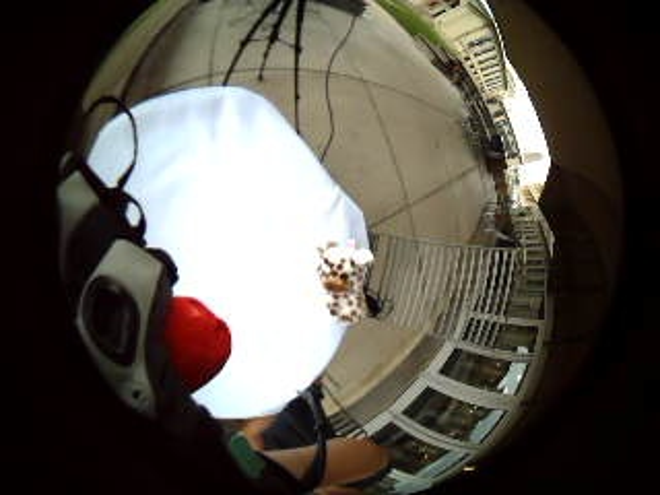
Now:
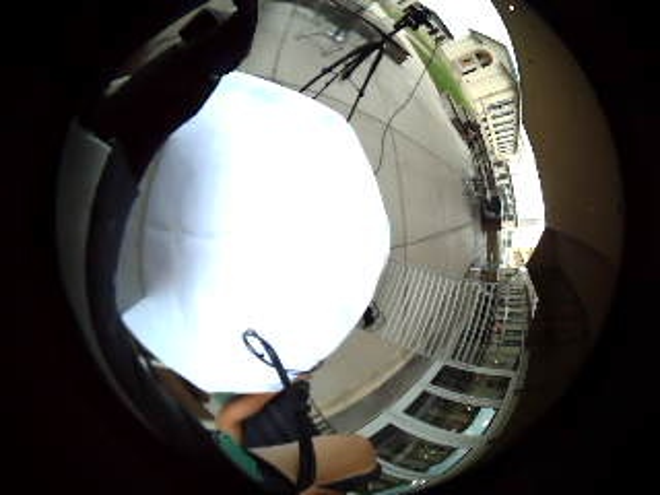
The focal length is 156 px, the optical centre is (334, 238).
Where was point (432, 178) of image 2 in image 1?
[424, 126]
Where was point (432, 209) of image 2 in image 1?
[431, 161]
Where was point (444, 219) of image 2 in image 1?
[447, 170]
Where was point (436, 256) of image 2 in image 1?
[445, 212]
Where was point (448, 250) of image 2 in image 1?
[457, 202]
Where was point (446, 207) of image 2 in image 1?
[446, 155]
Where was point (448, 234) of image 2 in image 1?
[453, 183]
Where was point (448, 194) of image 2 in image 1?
[446, 141]
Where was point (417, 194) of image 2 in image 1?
[411, 148]
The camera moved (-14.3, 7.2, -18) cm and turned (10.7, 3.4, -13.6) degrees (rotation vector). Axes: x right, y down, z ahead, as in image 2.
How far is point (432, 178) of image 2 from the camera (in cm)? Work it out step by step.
In image 1: (424, 126)
Lens distortion: too large to triangulate
Estimated depth ≈ 214.6 cm
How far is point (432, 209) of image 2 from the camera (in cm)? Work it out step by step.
In image 1: (431, 161)
Lens distortion: too large to triangulate
Estimated depth ≈ 212.0 cm
